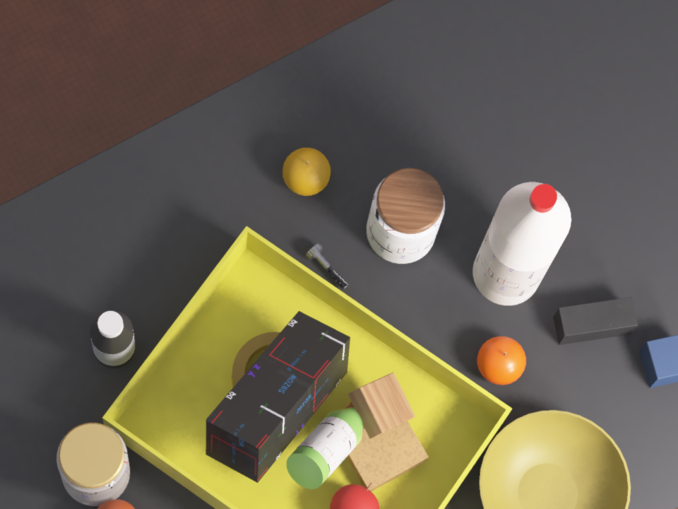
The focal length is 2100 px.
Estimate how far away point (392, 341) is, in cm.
263.8
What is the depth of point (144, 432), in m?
2.617
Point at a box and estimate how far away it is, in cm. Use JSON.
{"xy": [277, 396], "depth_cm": 249.5}
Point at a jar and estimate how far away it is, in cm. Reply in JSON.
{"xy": [93, 464], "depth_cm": 248.6}
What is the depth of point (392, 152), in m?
2.748
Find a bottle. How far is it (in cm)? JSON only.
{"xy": [521, 242], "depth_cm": 246.8}
